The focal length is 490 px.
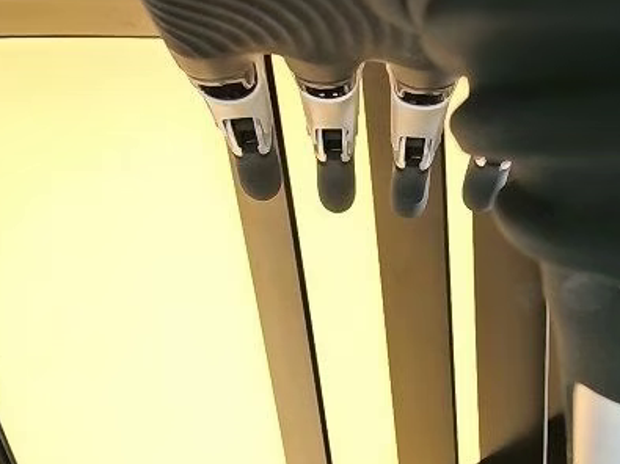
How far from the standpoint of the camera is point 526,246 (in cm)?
6.5

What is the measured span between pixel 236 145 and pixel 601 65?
0.118 m

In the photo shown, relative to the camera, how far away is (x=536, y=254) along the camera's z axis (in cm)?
6.4

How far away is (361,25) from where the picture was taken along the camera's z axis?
0.084 m

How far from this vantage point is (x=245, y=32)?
0.301 ft

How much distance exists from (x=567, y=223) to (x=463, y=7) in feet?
0.090

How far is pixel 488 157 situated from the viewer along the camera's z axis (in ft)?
0.216

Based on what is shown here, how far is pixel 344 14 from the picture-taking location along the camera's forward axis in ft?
0.267

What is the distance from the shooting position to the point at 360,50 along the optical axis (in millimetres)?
93

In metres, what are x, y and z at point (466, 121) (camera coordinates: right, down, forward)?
(0.021, -0.014, 0.065)

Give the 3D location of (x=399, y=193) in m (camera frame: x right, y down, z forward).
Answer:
(0.034, -0.014, 0.184)

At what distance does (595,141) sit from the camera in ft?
0.173

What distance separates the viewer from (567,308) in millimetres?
62

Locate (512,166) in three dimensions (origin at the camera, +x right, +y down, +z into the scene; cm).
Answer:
(2.7, -0.9, 6.5)
